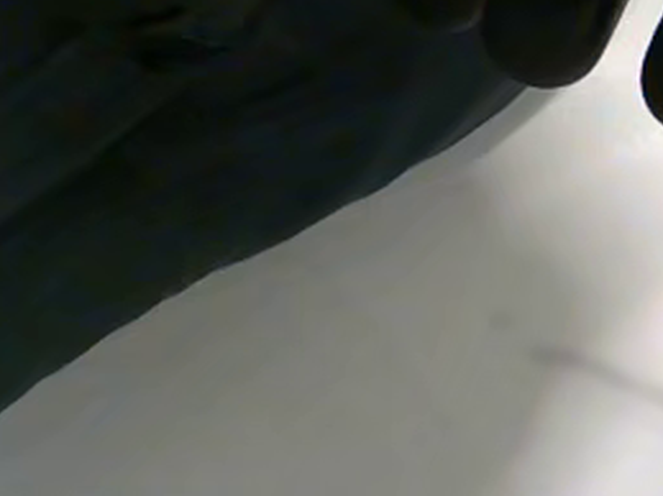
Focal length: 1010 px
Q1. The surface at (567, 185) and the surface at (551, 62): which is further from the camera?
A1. The surface at (567, 185).

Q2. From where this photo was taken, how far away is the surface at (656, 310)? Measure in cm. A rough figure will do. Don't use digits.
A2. Eighteen centimetres.

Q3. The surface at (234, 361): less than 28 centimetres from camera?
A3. Yes.

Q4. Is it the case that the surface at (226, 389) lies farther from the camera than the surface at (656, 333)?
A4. No.

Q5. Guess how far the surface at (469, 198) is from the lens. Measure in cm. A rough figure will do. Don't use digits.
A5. Eighteen centimetres.

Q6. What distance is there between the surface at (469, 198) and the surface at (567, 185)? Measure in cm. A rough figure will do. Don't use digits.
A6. Three centimetres.

